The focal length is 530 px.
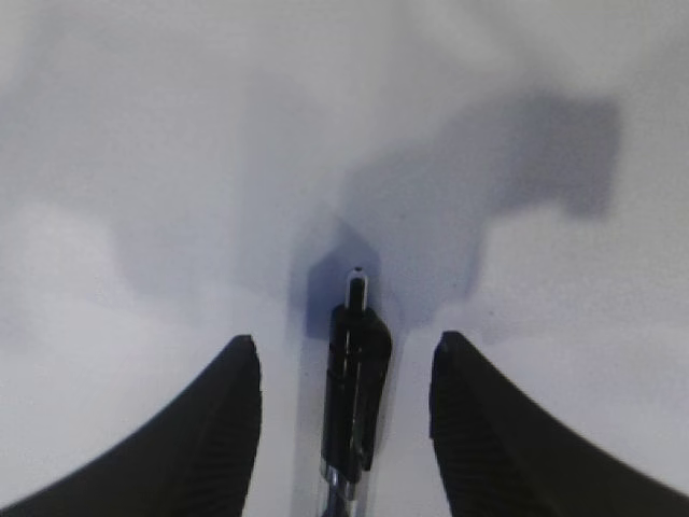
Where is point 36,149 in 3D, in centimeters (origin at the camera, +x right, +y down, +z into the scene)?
(-7.3, -2.1, 12.6)

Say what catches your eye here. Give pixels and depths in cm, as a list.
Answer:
- black pen (355, 400): 13.2 cm

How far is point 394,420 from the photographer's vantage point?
14.7 cm

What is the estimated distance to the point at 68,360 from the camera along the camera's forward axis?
145mm

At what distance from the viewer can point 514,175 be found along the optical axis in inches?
4.88

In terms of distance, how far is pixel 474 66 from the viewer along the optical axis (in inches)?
4.58

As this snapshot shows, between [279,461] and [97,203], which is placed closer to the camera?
[97,203]

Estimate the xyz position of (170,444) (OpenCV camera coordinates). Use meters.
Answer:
(-0.025, 0.029, 0.076)

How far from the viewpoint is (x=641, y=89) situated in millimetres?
117

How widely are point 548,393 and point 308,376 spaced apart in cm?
6.5

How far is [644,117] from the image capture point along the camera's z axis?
0.119 meters

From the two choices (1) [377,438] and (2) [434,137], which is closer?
(2) [434,137]

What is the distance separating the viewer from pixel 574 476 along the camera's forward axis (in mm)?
67

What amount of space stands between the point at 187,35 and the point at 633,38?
0.314 feet

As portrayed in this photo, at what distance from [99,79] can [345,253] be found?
2.72 inches

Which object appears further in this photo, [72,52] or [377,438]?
[377,438]

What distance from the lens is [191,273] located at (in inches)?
5.31

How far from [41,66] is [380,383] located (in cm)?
10.9
